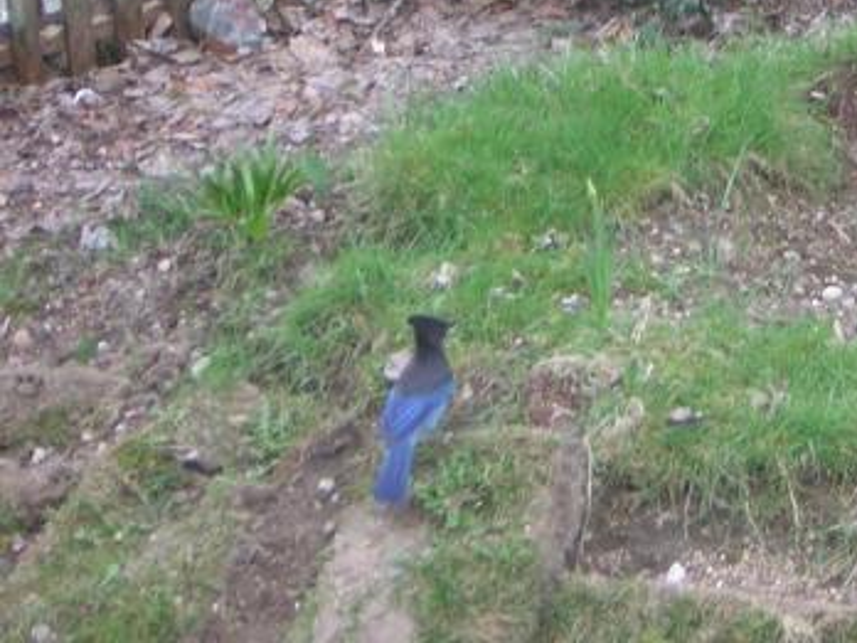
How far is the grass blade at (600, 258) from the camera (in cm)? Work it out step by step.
Endpoints: (593, 180), (601, 321)
Real size: about 21.3 cm
Size in the image = sqrt((601 - 593)^2 + (321 - 180)^2) = 141 px
Focal length: about 4920 px
Depth = focal length * real size / size in the image = 4920 * 21.3 / 141 = 743.2 cm
